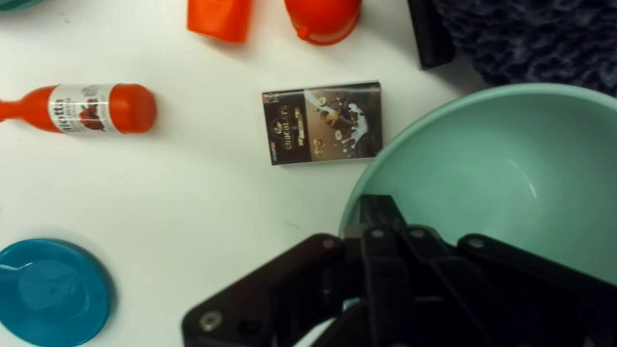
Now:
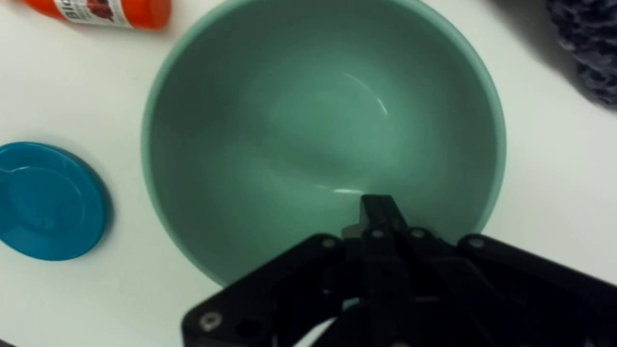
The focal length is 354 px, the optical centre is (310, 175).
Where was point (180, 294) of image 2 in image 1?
out of view
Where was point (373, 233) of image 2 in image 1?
on the gripper
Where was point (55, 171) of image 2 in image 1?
[59, 263]
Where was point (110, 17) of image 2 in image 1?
[101, 128]
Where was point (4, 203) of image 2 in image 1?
[12, 298]
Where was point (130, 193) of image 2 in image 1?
[130, 276]
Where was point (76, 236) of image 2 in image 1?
[81, 323]
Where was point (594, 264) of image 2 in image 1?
hidden
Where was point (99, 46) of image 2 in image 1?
[94, 148]
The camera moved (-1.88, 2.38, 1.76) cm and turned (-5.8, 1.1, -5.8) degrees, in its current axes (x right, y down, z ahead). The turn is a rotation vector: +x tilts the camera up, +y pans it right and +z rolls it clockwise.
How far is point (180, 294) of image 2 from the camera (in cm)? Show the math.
Same point in image 1: out of view, so can't triangulate
Depth: about 31.1 cm
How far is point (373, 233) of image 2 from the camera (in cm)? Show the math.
Same point in image 1: it moves with the camera, so can't triangulate
Depth: about 12.8 cm
